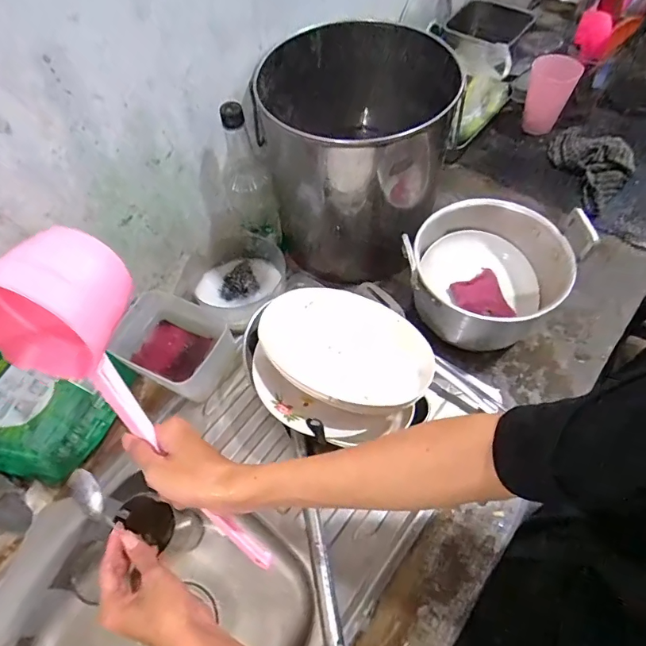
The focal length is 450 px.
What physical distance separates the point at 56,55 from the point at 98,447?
1.539ft

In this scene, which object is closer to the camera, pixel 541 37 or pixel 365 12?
pixel 541 37

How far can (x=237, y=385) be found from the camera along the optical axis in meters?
0.685

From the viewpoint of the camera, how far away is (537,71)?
33.39 inches

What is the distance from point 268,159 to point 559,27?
658mm

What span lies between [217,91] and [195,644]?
629 mm

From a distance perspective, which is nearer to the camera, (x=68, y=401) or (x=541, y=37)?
(x=68, y=401)

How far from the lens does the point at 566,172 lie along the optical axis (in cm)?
83.7

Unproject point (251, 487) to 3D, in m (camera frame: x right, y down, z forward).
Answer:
(-0.061, 0.143, 0.379)

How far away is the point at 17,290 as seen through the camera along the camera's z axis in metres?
0.349

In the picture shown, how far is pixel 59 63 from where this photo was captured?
0.438 meters

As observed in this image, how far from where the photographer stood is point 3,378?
1.754 feet

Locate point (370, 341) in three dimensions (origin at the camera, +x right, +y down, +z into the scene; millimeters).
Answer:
(64, 26, 598)

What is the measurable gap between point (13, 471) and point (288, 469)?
1.371ft

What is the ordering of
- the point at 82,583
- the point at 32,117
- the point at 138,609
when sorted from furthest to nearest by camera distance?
1. the point at 82,583
2. the point at 32,117
3. the point at 138,609

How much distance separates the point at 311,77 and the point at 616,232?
0.580m

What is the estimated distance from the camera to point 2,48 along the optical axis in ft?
1.310

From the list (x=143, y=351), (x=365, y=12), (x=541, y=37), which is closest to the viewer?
(x=143, y=351)

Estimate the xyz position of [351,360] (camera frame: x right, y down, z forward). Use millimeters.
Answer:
(38, 52, 602)

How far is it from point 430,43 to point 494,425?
1.772ft

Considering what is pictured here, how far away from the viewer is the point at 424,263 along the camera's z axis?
68.7 centimetres

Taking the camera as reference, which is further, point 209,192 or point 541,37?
point 541,37

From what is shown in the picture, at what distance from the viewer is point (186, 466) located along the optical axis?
0.385 m
